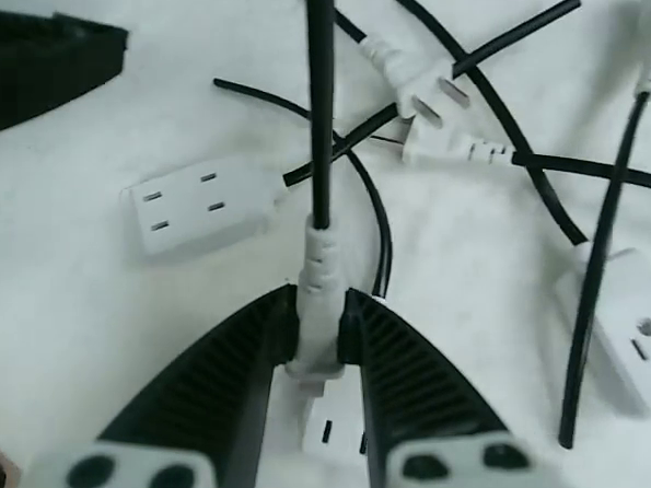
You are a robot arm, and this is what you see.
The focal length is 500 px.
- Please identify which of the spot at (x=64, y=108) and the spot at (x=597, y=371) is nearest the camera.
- The spot at (x=597, y=371)
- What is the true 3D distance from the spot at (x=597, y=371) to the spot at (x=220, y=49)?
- Approximately 20.0 centimeters
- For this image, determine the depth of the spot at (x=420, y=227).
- Approximately 19.1 centimeters
